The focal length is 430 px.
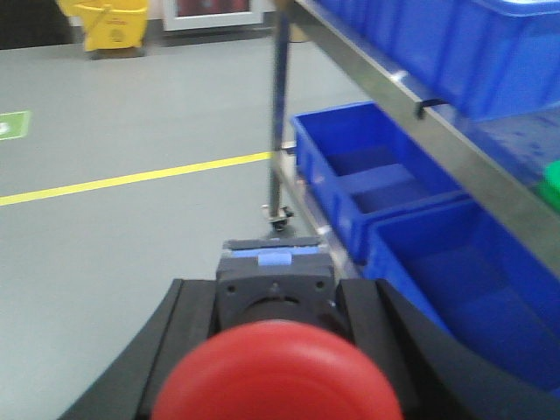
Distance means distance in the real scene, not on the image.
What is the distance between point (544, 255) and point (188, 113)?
2134mm

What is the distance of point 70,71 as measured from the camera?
274.0cm

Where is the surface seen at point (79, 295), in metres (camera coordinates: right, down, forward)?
(-0.650, 0.324, 1.419)

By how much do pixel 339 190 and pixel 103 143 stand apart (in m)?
1.51

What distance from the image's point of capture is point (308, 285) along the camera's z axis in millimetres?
108

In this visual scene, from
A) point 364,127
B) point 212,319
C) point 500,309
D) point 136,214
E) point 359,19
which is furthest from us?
point 136,214

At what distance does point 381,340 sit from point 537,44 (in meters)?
0.59

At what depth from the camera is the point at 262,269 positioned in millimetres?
111

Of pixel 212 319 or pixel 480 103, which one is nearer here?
pixel 212 319

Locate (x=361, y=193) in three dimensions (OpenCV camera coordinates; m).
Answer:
(0.235, -0.006, 1.227)

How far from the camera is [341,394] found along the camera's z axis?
0.231ft

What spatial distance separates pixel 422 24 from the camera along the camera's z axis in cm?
62.9

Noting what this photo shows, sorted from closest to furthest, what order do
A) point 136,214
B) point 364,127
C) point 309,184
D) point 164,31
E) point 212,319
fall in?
1. point 212,319
2. point 309,184
3. point 364,127
4. point 136,214
5. point 164,31

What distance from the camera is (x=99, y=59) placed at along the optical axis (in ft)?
9.54

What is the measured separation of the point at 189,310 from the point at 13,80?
10.090 ft

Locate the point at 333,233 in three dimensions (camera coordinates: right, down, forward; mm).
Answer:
(139, 95, 1094)

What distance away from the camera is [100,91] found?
2.54 meters

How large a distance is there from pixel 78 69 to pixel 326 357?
3.09 metres

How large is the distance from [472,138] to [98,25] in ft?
9.17

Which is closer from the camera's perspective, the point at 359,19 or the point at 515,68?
the point at 515,68

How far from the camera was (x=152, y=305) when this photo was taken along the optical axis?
1384mm

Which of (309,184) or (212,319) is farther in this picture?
(309,184)

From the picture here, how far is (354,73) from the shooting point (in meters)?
0.76
